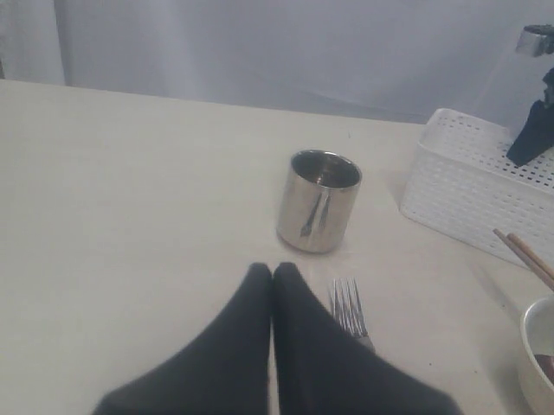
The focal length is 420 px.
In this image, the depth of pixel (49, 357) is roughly 29cm.
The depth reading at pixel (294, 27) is 81cm.
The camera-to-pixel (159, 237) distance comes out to 40cm.
